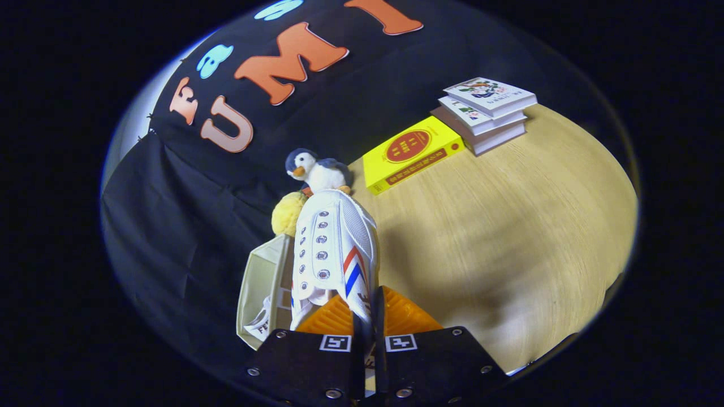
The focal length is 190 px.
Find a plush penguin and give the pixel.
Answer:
(316, 170)

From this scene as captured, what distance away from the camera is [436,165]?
386 mm

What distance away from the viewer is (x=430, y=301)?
0.781 ft

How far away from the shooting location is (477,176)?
308 millimetres

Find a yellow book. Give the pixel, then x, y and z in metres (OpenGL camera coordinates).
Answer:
(410, 153), at (0.101, 0.155, -0.411)

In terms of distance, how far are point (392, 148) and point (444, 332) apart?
0.483 meters

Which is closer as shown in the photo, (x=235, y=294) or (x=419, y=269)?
(x=419, y=269)

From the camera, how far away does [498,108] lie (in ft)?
0.780

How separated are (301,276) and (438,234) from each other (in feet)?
0.807

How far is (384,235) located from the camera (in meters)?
0.376

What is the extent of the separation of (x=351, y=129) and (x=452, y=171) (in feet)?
1.463

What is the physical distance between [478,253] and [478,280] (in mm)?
48

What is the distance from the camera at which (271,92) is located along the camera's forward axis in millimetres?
467

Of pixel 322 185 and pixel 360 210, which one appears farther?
pixel 322 185

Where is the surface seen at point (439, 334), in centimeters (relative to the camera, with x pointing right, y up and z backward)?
(3.3, -6.5, -6.1)

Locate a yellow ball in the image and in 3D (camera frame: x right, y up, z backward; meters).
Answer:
(288, 211), at (-0.248, -0.004, -0.540)

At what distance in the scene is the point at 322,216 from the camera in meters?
0.154

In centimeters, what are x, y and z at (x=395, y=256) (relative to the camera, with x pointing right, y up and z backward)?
(5.1, -9.7, -32.9)

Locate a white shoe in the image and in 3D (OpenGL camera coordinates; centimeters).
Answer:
[334,248], at (-2.4, -3.1, -13.0)

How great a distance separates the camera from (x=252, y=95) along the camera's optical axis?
46.2 cm

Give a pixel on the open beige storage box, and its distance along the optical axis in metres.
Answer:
(261, 286), 0.326 metres

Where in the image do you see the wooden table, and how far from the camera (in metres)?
(509, 238), 0.213 metres

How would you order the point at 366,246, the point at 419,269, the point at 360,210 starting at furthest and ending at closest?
the point at 419,269 > the point at 360,210 > the point at 366,246
